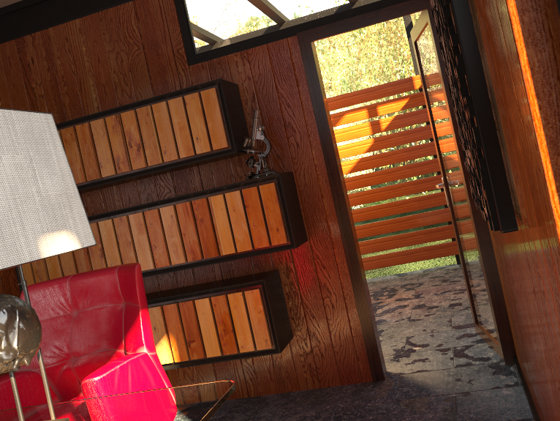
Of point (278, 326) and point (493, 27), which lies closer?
point (493, 27)

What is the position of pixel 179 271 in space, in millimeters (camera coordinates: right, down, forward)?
(-587, 354, 3774)

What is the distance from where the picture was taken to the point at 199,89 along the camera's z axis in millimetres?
3350

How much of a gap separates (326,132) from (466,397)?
1486 millimetres

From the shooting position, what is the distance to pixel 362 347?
3.55m

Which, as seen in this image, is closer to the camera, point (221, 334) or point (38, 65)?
point (221, 334)

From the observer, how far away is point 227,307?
3.38 m

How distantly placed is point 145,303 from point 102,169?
119 cm

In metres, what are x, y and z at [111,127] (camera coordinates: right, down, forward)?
(-0.91, -0.45, 3.46)

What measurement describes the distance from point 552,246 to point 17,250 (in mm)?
901

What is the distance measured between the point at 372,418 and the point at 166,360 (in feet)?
3.75

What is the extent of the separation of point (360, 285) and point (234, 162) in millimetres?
969

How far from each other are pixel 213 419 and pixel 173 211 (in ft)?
3.70

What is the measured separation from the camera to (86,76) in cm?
382

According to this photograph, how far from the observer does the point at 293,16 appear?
3.51 meters

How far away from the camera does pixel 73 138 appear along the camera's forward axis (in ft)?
11.5

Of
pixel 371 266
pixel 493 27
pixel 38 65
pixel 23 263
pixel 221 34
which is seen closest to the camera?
pixel 23 263

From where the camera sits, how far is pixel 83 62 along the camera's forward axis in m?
3.81

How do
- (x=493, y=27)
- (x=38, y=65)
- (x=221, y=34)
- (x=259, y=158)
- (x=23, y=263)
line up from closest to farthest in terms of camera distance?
1. (x=23, y=263)
2. (x=493, y=27)
3. (x=259, y=158)
4. (x=221, y=34)
5. (x=38, y=65)

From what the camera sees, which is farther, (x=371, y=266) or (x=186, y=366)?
(x=371, y=266)

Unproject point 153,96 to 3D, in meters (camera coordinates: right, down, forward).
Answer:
(-0.74, -0.66, 3.72)

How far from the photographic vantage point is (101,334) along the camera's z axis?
2717 millimetres

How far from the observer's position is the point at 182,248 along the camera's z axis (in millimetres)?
3414
